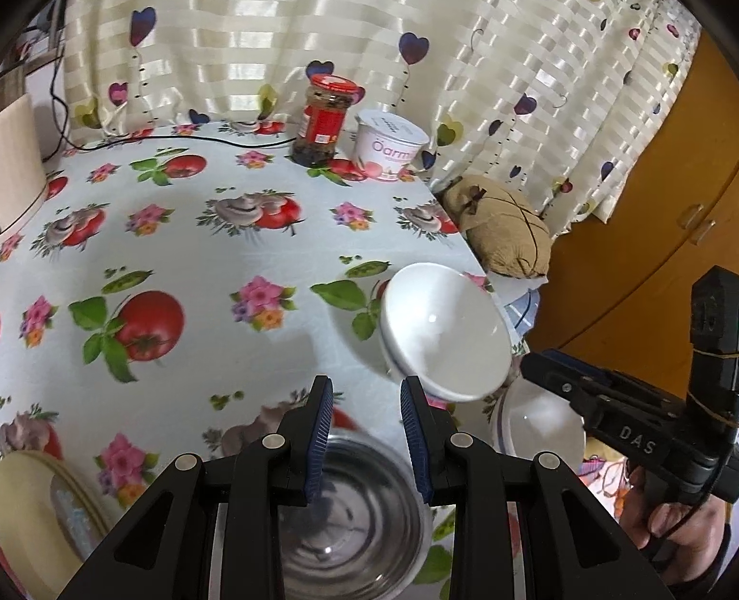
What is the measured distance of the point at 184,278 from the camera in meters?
0.227

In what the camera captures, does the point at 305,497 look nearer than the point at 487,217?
Yes

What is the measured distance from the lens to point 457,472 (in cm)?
6.6

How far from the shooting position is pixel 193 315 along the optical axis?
0.212m

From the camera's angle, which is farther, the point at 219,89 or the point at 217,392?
the point at 219,89

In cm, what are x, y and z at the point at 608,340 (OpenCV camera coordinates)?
(74.9, 11.8, 68.9)

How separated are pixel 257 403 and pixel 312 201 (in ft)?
0.820

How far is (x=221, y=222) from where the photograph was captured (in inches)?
10.98

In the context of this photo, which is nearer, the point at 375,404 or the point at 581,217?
the point at 375,404

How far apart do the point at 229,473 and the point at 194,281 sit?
211 millimetres

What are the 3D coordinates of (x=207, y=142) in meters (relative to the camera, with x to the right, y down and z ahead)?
(-0.252, -0.250, 0.364)

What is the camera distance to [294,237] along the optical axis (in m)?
0.299

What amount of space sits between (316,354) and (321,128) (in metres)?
0.297

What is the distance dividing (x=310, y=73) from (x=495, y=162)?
1.739 ft

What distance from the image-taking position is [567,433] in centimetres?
21.1

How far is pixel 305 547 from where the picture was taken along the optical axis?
142 millimetres

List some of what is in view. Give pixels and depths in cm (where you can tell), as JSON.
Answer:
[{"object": "steel bowl", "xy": [352, 529], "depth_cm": 15.9}, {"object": "wooden cupboard", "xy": [676, 180]}, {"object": "yoghurt tub", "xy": [390, 144], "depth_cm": 37.5}, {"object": "red-lidded jar", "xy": [325, 120], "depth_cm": 33.4}]

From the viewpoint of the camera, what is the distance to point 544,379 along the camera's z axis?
5.96 inches
